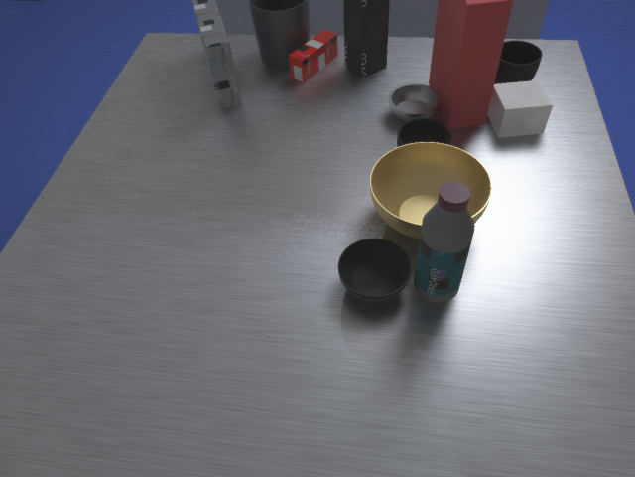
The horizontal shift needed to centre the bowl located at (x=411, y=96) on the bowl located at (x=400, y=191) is 220 millimetres.
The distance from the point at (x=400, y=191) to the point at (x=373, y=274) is 142 millimetres.
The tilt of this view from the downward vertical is 40 deg.
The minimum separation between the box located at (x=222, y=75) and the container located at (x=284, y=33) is 54 millimetres.
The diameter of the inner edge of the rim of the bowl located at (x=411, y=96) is 71 millimetres.
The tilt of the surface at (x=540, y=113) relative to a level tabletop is 90 deg.
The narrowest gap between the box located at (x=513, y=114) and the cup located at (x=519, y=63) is 40 millimetres.
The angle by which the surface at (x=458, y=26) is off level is 90 deg.
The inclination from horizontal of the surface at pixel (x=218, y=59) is 90 deg.
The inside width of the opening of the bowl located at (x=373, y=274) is 83 millimetres.
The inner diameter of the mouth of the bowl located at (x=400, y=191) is 147 millimetres.
